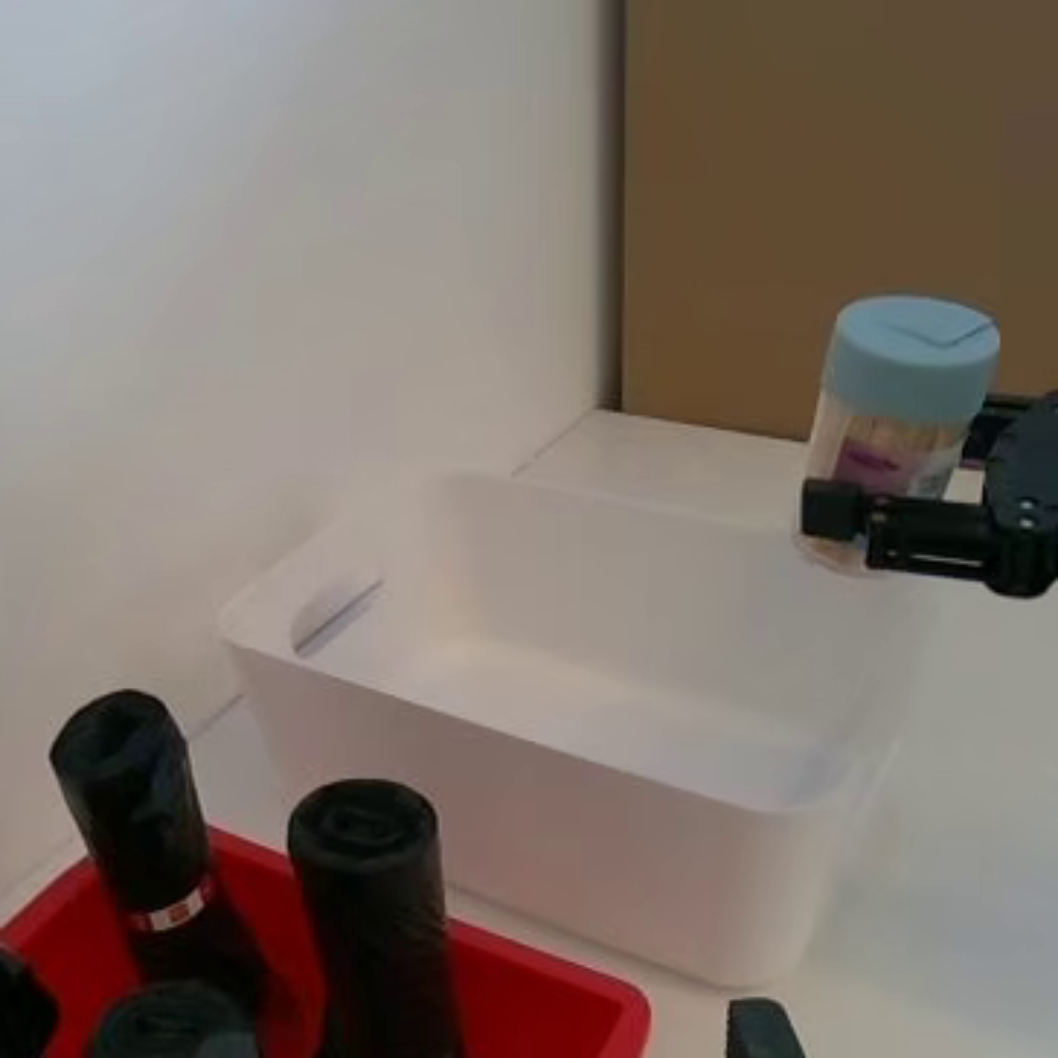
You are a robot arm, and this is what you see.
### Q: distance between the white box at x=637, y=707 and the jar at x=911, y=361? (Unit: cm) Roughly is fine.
They're about 32 centimetres apart.

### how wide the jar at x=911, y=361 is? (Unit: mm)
I'd estimate 47 millimetres.

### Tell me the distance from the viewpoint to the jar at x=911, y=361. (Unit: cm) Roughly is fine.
The camera is 35 centimetres from the jar at x=911, y=361.

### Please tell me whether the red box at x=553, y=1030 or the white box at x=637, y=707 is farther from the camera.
I'd go with the white box.

